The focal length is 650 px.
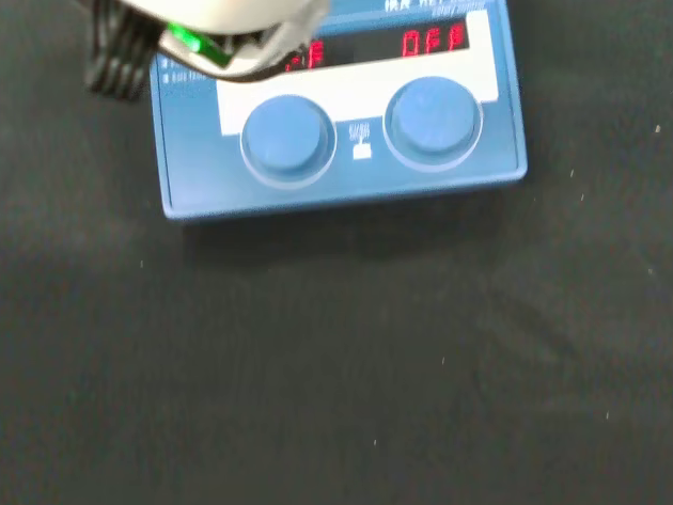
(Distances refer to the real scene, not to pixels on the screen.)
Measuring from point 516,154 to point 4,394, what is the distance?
255 mm

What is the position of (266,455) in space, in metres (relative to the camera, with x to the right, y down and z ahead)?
(-0.030, 0.086, 0.278)

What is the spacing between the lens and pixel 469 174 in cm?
29.1

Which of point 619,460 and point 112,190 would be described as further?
point 112,190

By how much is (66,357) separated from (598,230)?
254 millimetres

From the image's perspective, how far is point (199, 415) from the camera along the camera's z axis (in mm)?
287

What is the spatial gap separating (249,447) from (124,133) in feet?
0.581

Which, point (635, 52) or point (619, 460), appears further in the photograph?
point (635, 52)

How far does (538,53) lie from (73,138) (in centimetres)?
24.8

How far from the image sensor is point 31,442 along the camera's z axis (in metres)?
0.288

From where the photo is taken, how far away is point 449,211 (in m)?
0.318

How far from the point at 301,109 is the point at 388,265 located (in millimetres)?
83

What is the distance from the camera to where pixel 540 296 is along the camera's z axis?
0.975ft

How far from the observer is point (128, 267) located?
31.8 cm

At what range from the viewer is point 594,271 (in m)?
0.300

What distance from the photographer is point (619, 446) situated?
0.882ft

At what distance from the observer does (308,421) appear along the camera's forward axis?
0.283m

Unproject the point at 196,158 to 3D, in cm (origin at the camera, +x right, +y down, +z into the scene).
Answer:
(-6.5, -4.3, 30.1)

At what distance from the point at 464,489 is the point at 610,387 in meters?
0.076

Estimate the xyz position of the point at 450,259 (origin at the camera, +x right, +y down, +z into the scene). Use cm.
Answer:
(5.4, 0.4, 30.9)
